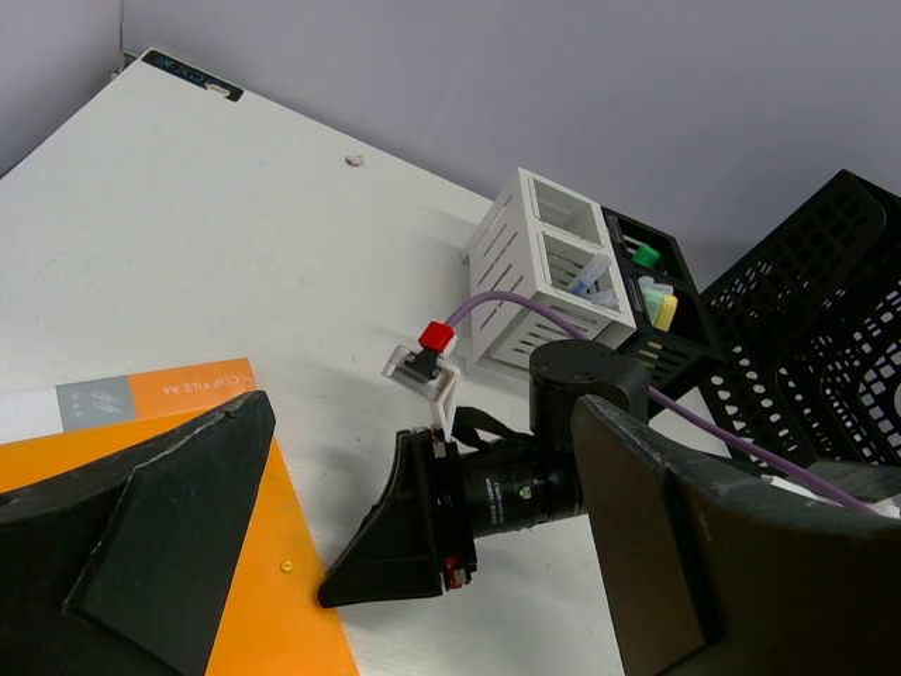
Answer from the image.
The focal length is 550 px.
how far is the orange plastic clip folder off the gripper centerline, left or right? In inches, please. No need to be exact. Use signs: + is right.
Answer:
-4
